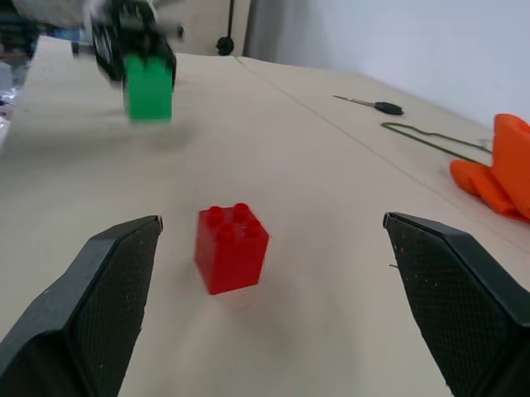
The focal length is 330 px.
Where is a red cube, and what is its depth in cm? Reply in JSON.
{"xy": [233, 239], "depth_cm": 16.8}
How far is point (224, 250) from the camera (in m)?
0.167
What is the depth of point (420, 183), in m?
0.358
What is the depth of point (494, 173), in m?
0.345
